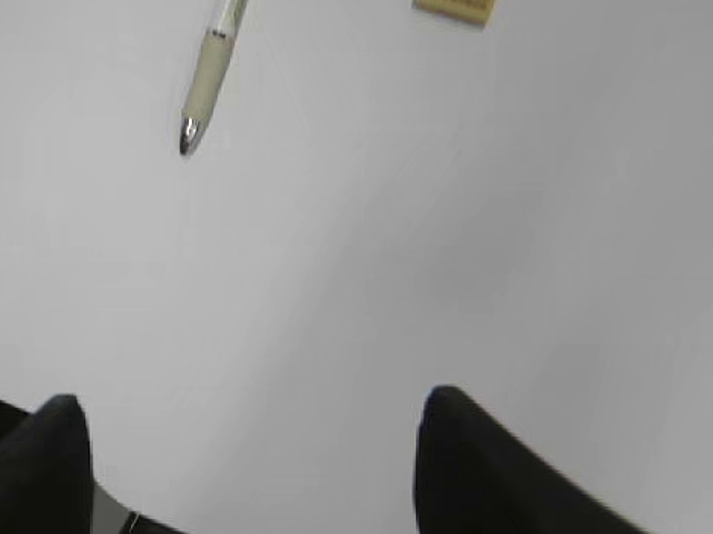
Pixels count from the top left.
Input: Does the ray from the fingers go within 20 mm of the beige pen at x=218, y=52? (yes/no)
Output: no
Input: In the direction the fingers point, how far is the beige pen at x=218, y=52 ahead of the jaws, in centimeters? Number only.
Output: 22.9
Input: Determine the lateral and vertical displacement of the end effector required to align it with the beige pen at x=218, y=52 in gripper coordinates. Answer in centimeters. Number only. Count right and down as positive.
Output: [-1.3, -3.5]
